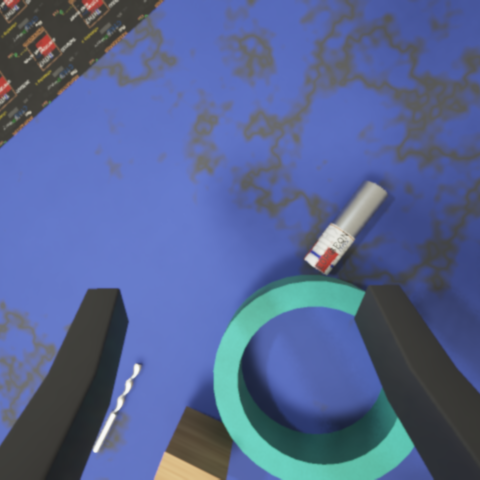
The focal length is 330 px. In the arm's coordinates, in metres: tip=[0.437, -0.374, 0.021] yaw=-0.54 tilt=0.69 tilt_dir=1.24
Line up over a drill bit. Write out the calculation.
Drill bit: pixel (115, 411)
Where the gripper would land if lowered straight down: (253, 273)
Gap right in the picture ≈ -0.081 m
Gap up in the picture ≈ -0.081 m
Picture right, in the arm's axes = (cos(yaw), sin(yaw)) = (cos(-0.54), sin(-0.54)) = (0.858, -0.514)
Picture up, in the arm's axes = (-sin(yaw), cos(yaw)) = (0.514, 0.858)
Move = gap right × picture right + gap up × picture up = -0.081 × (0.858, -0.514) + (-0.081) × (0.514, 0.858) = (-0.111, -0.028) m
Goal = tip + move = (0.437, -0.374) + (-0.111, -0.028) = (0.326, -0.402) m
Distance to move = √((-0.111)² + (-0.028)²) = 0.114 m
Lined up before moving (within 0.02 m)? 0.114 ≥ 0.02, so no
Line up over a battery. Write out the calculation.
Battery: pixel (346, 226)
Where the gripper would land if lowered straight down: (253, 273)
Gap right in the picture ≈ 0.046 m
Gap up in the picture ≈ 0.026 m
Picture right, in the arm's axes = (cos(yaw), sin(yaw)) = (cos(-0.54), sin(-0.54)) = (0.858, -0.514)
Picture up, in the arm's axes = (-sin(yaw), cos(yaw)) = (0.514, 0.858)
Move = gap right × picture right + gap up × picture up = 0.046 × (0.858, -0.514) + 0.026 × (0.514, 0.858) = (0.053, -0.001) m
Goal = tip + move = (0.437, -0.374) + (0.053, -0.001) = (0.490, -0.375) m
Distance to move = √(0.053² + (-0.001)²) = 0.053 m
Lined up before moving (within 0.02 m)? 0.053 ≥ 0.02, so no
